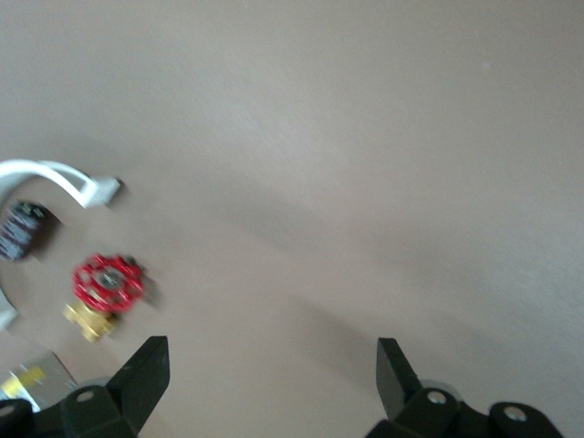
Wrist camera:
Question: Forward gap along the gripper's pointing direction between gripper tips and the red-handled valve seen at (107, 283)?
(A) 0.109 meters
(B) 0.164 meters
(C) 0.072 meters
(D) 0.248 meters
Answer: (A) 0.109 meters

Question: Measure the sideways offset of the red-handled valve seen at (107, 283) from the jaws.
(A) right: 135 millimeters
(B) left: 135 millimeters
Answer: (B) left: 135 millimeters

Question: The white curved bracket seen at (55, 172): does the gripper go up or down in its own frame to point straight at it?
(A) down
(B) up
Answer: (B) up

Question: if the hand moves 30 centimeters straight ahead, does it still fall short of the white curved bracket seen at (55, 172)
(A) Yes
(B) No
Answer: (B) No

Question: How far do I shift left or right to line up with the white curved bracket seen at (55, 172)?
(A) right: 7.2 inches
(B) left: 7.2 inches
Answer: (B) left: 7.2 inches

